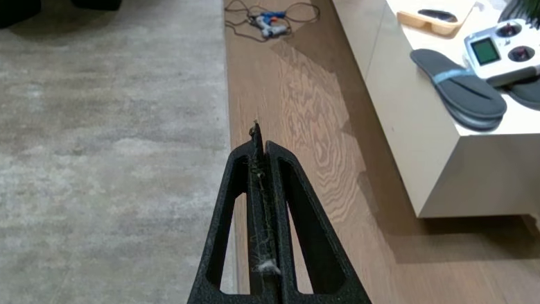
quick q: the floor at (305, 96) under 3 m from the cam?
yep

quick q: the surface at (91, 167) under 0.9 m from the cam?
nope

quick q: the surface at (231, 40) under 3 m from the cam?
yep

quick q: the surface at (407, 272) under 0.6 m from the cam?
nope

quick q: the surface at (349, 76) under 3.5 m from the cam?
yep

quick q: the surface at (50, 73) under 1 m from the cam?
nope

